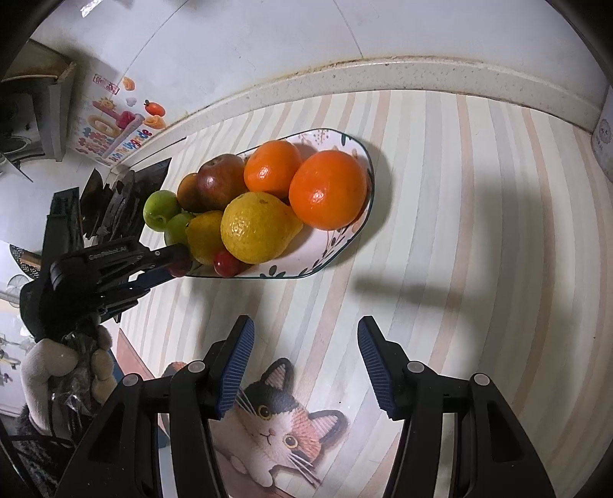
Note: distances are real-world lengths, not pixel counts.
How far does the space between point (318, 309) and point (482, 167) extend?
19.1cm

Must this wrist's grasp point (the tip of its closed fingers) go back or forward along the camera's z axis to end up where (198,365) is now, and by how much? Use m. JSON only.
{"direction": "back", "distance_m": 0.054}

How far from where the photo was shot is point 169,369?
26.7 cm

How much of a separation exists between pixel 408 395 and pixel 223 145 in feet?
1.28

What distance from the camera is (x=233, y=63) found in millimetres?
233

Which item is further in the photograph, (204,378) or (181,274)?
(181,274)

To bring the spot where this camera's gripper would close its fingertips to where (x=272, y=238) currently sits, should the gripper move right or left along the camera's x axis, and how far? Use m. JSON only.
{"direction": "left", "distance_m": 0.026}

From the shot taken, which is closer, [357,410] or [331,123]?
[357,410]

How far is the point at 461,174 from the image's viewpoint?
0.16 meters

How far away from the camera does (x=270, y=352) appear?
20.2 centimetres

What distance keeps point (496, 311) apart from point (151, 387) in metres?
0.20

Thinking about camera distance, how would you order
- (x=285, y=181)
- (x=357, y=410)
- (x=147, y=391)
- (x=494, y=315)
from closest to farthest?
(x=147, y=391)
(x=494, y=315)
(x=357, y=410)
(x=285, y=181)

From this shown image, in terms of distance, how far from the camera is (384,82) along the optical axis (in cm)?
20.8

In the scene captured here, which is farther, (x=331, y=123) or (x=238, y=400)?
(x=331, y=123)

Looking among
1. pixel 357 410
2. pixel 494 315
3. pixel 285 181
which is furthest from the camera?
pixel 285 181

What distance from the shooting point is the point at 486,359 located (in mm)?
120

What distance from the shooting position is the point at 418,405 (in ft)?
0.18

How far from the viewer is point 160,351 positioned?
0.28 metres

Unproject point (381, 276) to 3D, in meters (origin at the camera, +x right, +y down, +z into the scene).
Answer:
(0.058, 0.012, 0.175)

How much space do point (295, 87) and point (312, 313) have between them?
28.7cm

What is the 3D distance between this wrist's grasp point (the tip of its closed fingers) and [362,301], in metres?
0.06

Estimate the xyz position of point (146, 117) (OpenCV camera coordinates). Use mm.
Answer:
(-372, -335, 385)

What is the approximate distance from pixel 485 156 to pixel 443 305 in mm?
140

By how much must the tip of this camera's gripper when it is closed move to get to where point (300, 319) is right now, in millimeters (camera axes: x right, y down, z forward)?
(-5, 13, 68)

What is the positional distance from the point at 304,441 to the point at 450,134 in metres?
0.31

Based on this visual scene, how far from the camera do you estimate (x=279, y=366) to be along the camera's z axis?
19.4cm

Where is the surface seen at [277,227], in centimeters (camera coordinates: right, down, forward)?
(-2.1, -2.5, 17.6)
